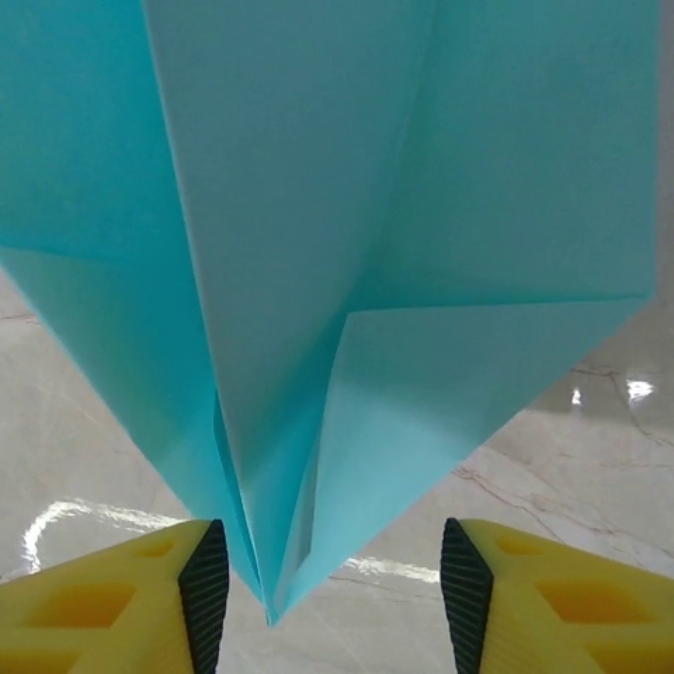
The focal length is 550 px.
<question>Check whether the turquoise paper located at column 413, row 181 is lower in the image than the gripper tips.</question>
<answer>No.</answer>
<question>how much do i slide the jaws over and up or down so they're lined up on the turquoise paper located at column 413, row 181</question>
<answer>Slide 1.5 cm right and 5.4 cm up.</answer>
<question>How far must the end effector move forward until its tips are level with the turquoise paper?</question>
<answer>Approximately 3.5 cm.</answer>
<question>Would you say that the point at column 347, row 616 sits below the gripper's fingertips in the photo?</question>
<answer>Yes.</answer>
